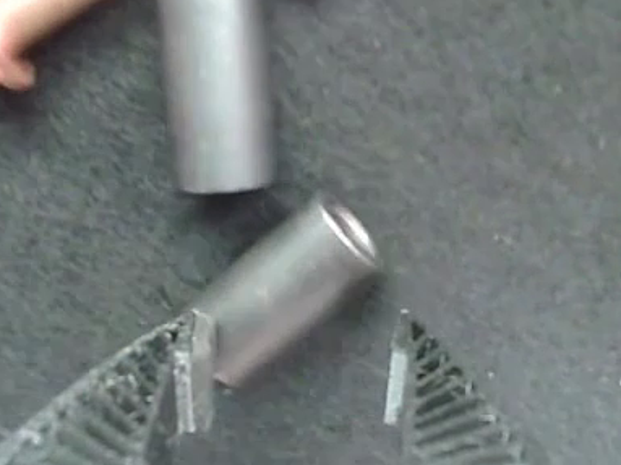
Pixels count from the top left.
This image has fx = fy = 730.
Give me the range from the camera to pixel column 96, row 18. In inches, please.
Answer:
5.2 inches
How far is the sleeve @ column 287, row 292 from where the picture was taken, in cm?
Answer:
12.1 centimetres
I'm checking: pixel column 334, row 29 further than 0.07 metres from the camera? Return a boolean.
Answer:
true
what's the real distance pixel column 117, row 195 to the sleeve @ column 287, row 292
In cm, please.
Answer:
4.0 centimetres
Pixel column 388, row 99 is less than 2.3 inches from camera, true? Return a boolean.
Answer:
false
